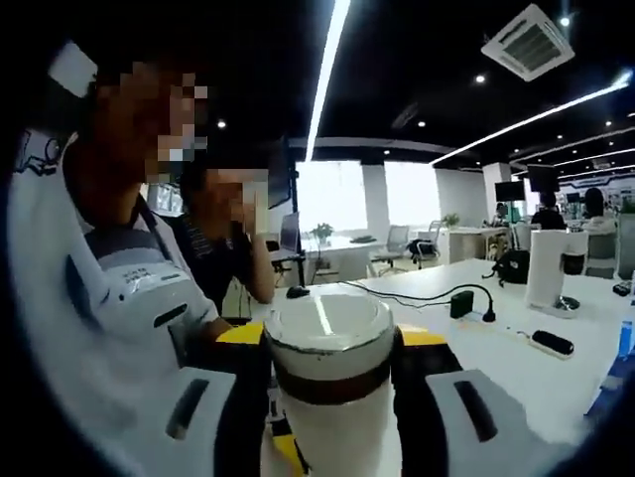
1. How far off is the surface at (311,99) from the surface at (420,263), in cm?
309.4 cm.
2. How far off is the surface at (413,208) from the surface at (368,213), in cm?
127.1 cm.
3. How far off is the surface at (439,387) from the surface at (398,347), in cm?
3.5 cm.
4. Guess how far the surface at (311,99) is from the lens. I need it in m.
2.764 m.
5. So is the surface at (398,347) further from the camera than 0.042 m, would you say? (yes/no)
Yes.
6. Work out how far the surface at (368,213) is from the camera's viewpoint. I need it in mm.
5048 mm.
